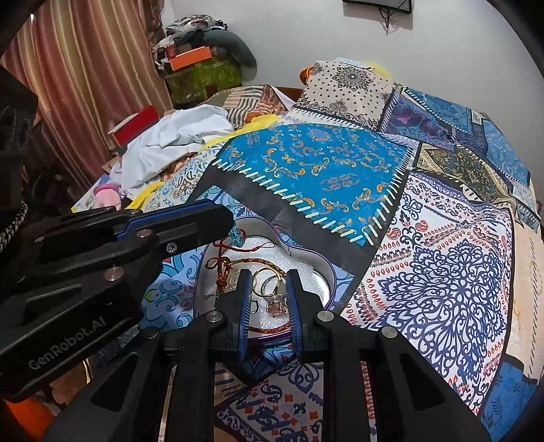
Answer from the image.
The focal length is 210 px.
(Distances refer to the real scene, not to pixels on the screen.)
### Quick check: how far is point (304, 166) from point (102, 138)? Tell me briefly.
Around 167.1cm, point to point.

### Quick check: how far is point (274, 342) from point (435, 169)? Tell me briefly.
Around 34.1cm, point to point.

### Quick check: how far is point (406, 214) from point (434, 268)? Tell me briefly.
Around 7.0cm, point to point.

